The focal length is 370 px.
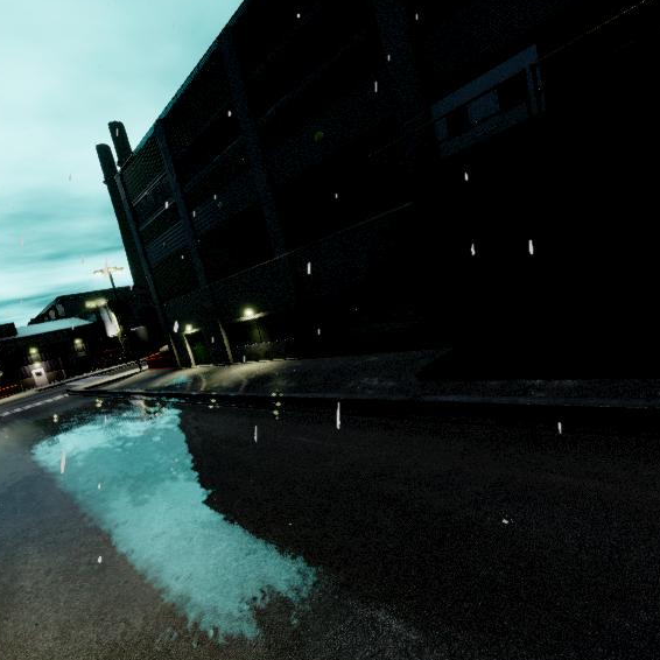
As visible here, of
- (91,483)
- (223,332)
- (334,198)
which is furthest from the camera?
(223,332)

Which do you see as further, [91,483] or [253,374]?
[253,374]

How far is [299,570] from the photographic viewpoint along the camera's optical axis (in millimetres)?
4147

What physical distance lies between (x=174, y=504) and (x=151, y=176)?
80.9 ft

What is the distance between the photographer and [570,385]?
298 inches

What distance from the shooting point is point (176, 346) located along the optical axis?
1158 inches

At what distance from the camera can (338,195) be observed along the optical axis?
15023 millimetres

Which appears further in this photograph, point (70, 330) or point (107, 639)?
point (70, 330)

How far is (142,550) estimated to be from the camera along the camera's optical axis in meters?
5.39

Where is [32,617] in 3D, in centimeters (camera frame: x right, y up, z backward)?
(-364, -353, -456)

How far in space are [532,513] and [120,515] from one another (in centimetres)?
671

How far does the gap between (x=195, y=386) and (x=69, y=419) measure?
20.5 feet

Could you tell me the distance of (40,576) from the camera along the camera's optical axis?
5419 mm

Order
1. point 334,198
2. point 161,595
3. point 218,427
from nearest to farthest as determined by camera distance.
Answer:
1. point 161,595
2. point 218,427
3. point 334,198

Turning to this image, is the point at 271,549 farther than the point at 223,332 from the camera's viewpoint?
No

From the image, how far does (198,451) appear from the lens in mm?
9105

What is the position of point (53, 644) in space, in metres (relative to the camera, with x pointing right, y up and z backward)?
(-3.00, -3.41, -4.02)

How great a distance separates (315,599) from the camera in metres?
3.68

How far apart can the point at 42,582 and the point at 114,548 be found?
91 cm

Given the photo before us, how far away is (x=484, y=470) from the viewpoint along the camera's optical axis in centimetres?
515

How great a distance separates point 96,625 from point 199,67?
22.2 metres

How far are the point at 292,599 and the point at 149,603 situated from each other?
180cm

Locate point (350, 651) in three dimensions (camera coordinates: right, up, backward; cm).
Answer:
(17, -270, -304)
